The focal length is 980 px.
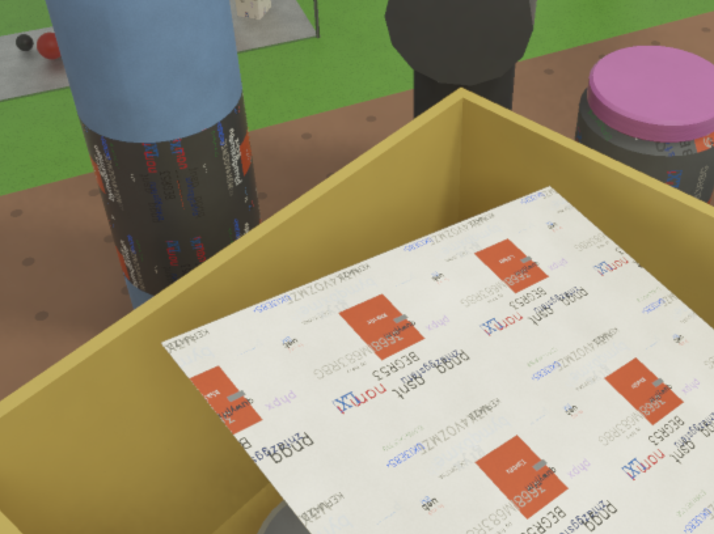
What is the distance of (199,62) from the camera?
19.01 inches

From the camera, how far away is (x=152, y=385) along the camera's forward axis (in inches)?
16.46

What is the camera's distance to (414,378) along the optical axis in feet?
1.14

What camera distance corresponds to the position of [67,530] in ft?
1.39

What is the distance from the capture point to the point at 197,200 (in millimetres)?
534

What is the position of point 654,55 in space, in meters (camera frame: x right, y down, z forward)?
(0.174, -0.124, 0.559)

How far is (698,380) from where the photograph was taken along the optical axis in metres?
0.39

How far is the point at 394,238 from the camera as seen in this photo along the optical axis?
1.676 ft

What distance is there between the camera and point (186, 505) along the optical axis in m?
0.48

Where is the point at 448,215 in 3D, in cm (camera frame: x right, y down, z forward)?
(5.1, -2.9, 54.3)

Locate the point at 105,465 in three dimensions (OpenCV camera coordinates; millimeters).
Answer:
(-105, 83, 420)

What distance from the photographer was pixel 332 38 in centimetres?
251.8
